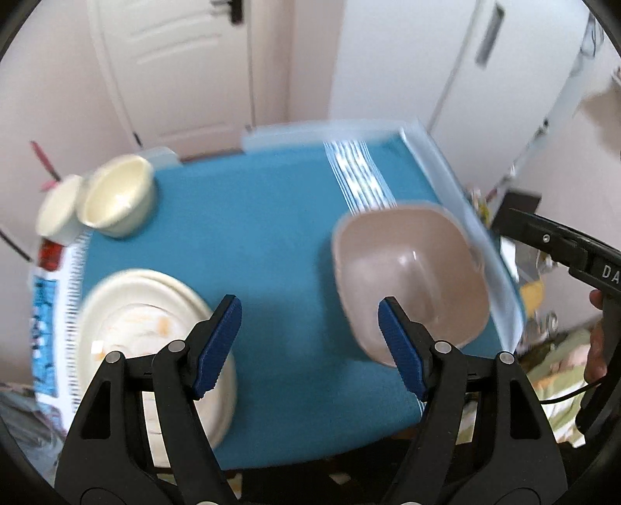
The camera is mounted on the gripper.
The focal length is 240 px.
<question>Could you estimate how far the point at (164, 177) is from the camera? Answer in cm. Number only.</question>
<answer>32.3</answer>
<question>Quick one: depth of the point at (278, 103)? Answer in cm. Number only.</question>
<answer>118.3</answer>
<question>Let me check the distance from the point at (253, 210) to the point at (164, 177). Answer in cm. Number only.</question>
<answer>17.2</answer>
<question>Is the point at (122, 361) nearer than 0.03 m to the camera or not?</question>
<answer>No.</answer>
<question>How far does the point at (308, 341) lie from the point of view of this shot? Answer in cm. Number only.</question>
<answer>23.2</answer>
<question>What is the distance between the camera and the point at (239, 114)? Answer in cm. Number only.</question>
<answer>119.9</answer>
